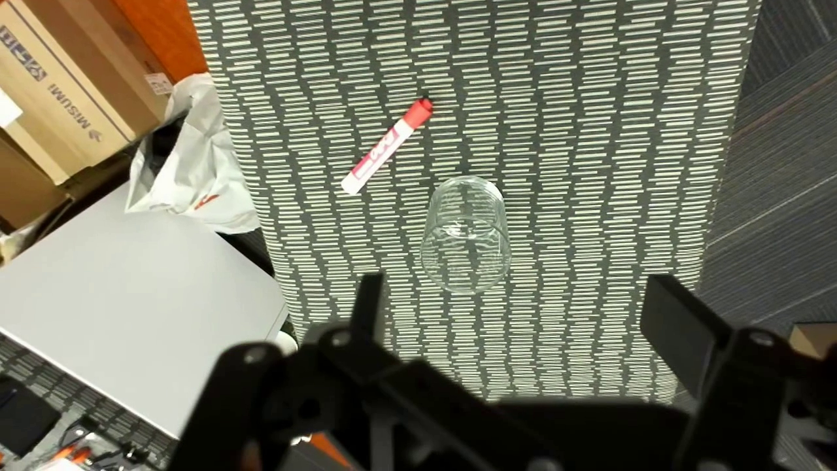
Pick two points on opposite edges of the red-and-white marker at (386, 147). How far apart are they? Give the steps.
Real size ~ 11.8 cm
Edges: (346, 191), (430, 101)
Apparent size = sqrt((430 - 346)**2 + (191 - 101)**2) = 123 px
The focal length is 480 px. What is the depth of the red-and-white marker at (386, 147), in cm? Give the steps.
Depth = focal length * real size / apparent size = 480 * 11.8 / 123 = 46.0 cm
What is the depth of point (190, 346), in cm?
95.1
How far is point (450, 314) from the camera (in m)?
0.572
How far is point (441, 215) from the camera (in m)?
0.498
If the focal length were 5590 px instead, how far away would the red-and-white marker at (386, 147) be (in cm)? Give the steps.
Depth = focal length * real size / apparent size = 5590 * 11.8 / 123 = 536.3 cm
